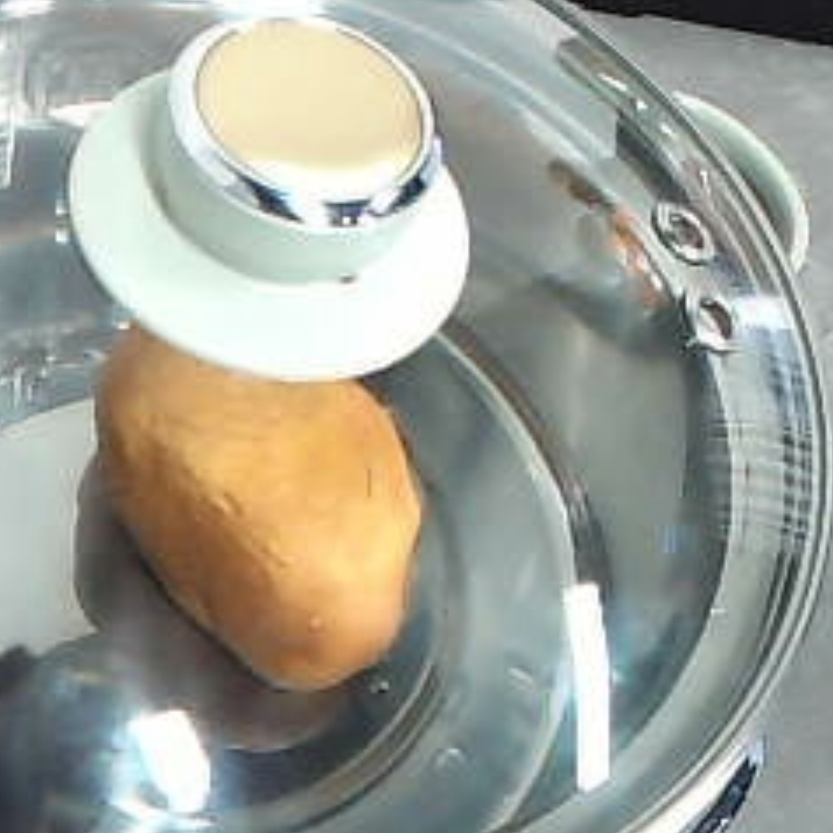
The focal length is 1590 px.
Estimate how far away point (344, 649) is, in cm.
33.7
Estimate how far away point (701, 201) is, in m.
0.36
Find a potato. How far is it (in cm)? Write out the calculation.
Location: (271, 495)
Endpoints: (110, 483), (412, 558)
Size in pixels = √((412 − 110)² + (558 − 483)²) = 311 px
Actual size ≈ 6.9 cm
Depth = focal length × actual size / size in pixels = 1590 × 6.9 / 311 = 35.3 cm
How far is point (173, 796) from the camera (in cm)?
36.0
